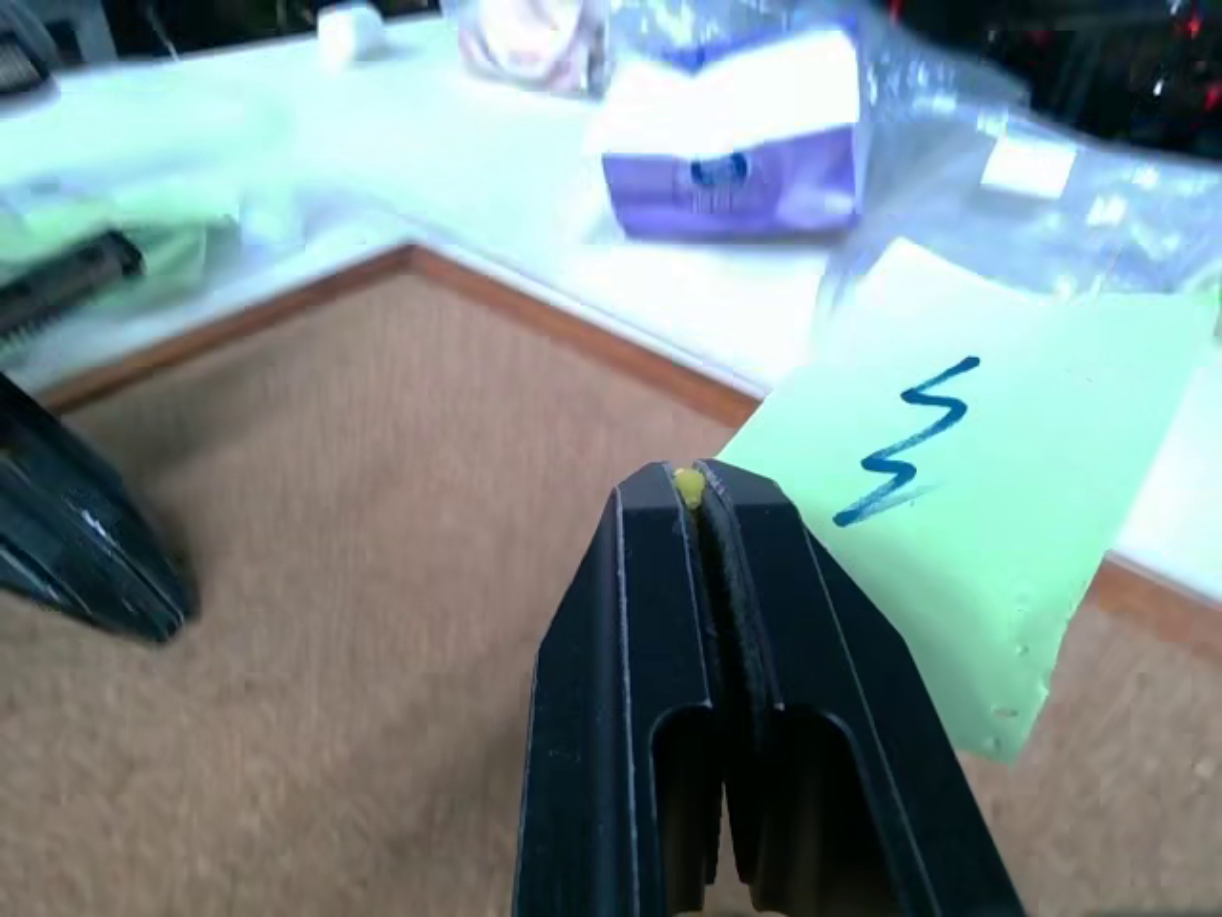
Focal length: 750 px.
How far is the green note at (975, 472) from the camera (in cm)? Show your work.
Physical span ≈ 5.7 cm
Edges: (783, 383), (1114, 536)
Span in the image = √((1114 − 783)² + (536 − 383)²) = 365 px
Distance = focal length × physical span / span in the image = 750 × 5.7 / 365 = 11.7 cm
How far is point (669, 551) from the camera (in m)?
0.073
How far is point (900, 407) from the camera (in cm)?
12.4
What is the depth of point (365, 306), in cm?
31.9
